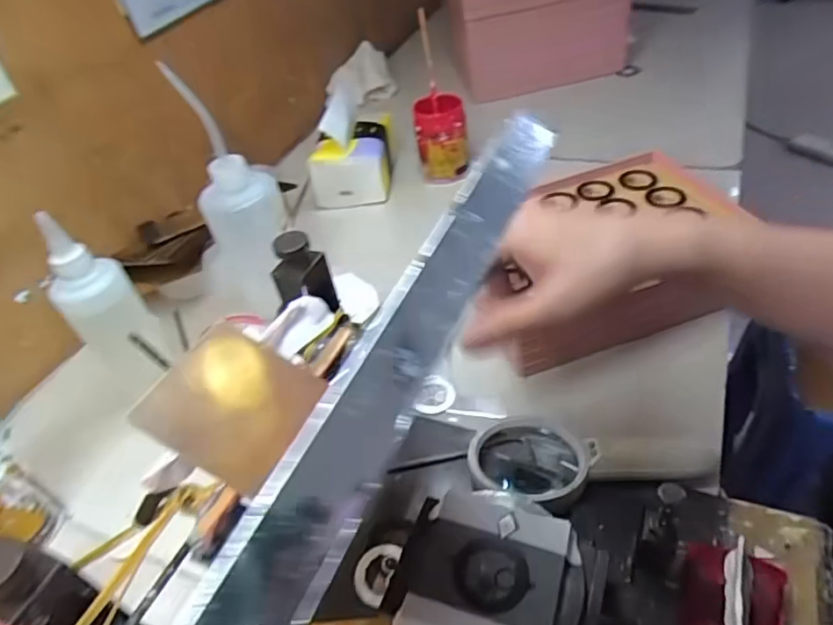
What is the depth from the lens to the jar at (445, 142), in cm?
72.4
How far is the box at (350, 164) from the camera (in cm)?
72.7
